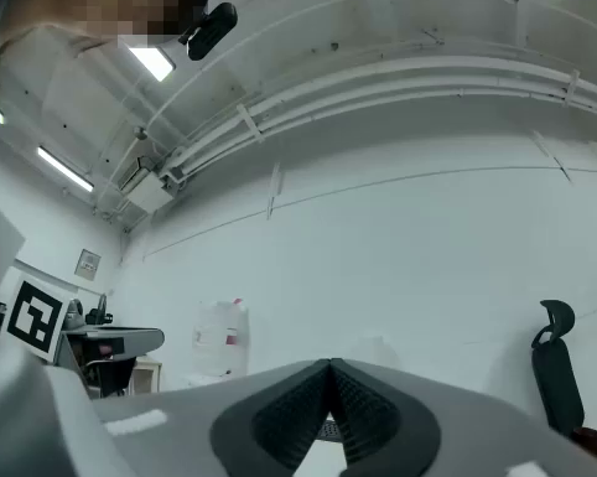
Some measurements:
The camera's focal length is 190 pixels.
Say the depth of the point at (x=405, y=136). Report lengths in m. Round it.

1.42 metres

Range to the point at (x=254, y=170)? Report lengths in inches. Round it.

86 inches

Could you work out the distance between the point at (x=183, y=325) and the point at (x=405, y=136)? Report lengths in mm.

2609 millimetres

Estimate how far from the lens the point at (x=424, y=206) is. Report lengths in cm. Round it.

102 centimetres

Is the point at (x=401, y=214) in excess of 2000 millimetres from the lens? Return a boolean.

false

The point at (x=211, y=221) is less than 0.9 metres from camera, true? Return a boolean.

false

